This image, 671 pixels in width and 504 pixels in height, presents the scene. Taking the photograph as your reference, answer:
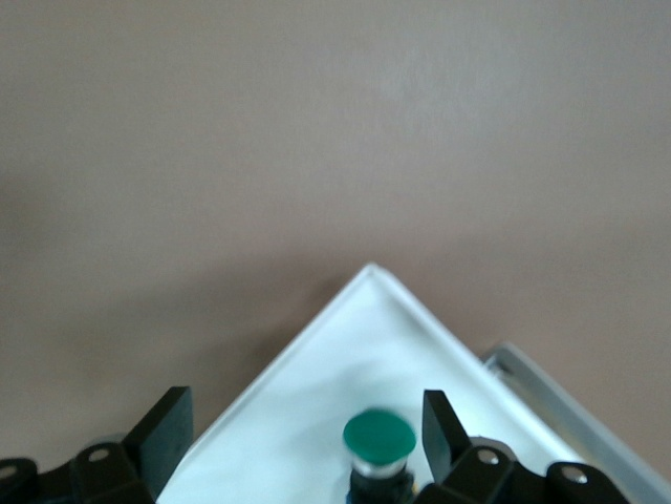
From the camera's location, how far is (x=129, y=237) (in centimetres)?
29.9

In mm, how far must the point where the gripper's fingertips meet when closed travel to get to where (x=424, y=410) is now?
46

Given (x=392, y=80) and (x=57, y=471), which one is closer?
(x=57, y=471)

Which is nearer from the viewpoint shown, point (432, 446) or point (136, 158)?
point (432, 446)

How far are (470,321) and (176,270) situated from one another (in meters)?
0.22

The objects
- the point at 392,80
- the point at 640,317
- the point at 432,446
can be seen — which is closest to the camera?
the point at 432,446

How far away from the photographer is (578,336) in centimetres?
30.5

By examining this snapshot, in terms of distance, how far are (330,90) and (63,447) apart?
1.145ft

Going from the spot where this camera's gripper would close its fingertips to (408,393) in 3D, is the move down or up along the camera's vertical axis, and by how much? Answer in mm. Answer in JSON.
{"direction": "down", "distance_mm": 24}

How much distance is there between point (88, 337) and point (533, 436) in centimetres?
31.7

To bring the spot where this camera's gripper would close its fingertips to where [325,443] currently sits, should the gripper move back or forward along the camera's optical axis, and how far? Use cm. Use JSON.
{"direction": "forward", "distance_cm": 8.6}

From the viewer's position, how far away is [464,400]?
241 mm

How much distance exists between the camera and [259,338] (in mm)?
310

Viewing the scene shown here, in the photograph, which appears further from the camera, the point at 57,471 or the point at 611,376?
the point at 611,376

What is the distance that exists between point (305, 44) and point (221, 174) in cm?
10.7

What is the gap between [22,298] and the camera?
30.8cm

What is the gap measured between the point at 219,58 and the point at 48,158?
144 mm

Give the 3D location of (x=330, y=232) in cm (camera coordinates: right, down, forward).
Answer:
(-0.5, -1.5, 29.6)

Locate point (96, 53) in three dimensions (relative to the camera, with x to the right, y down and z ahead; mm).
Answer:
(-168, -139, 279)

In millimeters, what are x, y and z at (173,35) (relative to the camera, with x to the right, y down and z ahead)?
(-113, -150, 276)

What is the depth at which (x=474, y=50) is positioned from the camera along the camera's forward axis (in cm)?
27.4

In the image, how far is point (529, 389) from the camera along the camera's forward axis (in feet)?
0.94

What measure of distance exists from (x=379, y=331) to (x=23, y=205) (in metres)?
0.28

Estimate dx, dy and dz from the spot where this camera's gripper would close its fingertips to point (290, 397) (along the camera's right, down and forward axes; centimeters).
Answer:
(-1.8, 2.7, 8.1)

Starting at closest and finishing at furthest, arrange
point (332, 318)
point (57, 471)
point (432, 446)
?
point (57, 471)
point (432, 446)
point (332, 318)

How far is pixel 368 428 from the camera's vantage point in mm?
228

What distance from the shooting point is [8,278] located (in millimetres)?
305
